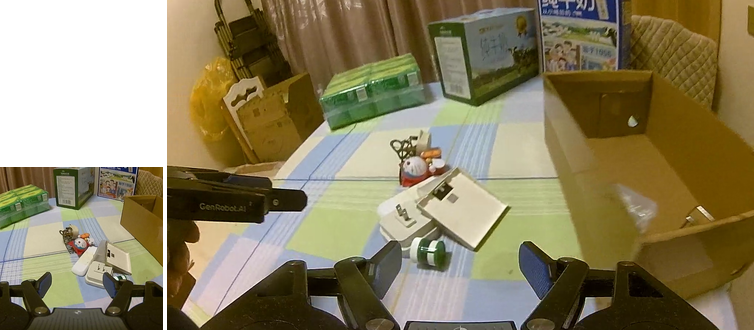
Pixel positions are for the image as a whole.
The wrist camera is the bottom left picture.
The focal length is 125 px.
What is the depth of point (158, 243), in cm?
32.7
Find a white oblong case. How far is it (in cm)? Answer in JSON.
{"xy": [83, 262], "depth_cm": 33.8}
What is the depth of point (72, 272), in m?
0.33
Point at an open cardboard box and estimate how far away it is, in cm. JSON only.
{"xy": [155, 231], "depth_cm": 32.5}
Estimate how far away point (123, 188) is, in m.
0.64
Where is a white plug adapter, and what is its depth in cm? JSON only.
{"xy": [97, 274], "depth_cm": 29.2}
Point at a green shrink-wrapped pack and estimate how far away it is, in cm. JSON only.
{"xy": [21, 208], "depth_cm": 48.9}
